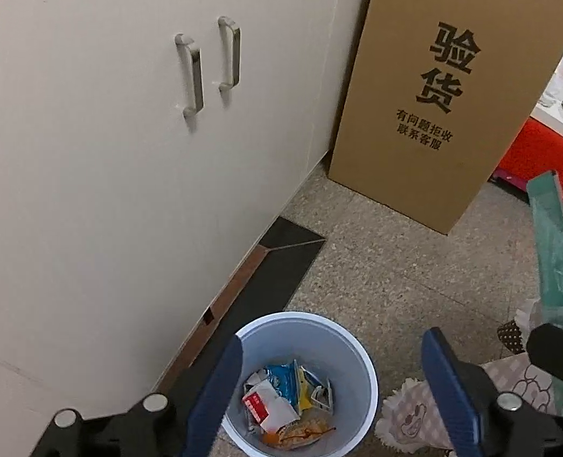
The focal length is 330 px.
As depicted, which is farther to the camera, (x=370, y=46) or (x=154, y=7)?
(x=370, y=46)

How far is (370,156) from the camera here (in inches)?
36.15

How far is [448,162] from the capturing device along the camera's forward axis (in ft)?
2.584

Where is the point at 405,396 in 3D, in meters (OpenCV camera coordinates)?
(0.194, 0.272, 0.457)

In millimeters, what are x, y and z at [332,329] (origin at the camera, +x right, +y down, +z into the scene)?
(78, 158, 499)

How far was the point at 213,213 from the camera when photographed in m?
0.552

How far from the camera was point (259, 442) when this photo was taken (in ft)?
1.788

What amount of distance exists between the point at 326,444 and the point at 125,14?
65.4 cm

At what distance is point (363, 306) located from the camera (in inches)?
31.56

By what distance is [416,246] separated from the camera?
3.024ft

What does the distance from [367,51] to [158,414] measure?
0.818m

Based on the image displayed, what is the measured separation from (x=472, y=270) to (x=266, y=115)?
2.472 feet

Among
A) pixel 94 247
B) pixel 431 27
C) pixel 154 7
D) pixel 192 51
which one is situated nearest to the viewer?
pixel 154 7

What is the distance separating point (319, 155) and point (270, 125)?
0.404 meters

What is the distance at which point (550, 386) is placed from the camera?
8.06 inches

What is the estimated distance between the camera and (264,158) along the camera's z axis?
25.00 inches

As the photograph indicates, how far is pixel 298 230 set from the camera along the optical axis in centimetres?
93.4

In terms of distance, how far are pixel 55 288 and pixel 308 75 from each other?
57.1 centimetres

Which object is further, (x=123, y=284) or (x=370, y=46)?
(x=370, y=46)

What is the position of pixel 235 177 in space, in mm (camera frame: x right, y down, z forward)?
(-81, -88, 564)

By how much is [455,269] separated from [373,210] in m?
0.310

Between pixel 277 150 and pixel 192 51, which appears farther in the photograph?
pixel 277 150

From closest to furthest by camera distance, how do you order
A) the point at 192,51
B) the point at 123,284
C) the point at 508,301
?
the point at 192,51, the point at 123,284, the point at 508,301
